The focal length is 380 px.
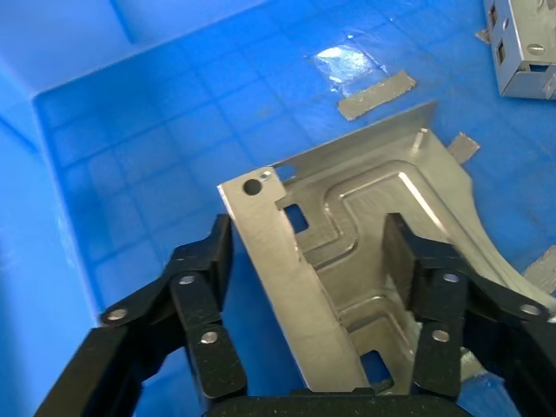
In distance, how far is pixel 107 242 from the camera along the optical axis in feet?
0.70

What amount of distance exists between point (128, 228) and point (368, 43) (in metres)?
0.21

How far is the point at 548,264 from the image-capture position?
19.5 cm

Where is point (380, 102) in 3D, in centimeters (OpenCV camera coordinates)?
(6.8, -7.0, 25.0)

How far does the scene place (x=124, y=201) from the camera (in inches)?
8.91

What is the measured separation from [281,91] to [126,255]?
145 mm

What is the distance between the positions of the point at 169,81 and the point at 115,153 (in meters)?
0.07

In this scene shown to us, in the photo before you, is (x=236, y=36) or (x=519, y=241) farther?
(x=236, y=36)

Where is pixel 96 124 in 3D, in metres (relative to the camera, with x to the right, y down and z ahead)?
(-0.122, -0.056, 0.255)

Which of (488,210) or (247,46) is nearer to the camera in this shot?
(488,210)

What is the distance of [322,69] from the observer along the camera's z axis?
26.6 centimetres

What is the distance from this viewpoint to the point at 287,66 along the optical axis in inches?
10.60

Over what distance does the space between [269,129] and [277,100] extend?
0.081 feet

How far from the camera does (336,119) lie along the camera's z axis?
24.5 cm

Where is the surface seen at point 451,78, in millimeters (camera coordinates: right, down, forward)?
(119, -89, 257)

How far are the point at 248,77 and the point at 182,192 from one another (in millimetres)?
98

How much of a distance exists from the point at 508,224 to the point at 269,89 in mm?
170

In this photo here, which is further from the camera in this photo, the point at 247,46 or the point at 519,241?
the point at 247,46

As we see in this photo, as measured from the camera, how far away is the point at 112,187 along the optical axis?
0.23 meters

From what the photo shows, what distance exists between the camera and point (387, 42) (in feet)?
0.91

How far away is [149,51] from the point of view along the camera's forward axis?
11.20 inches
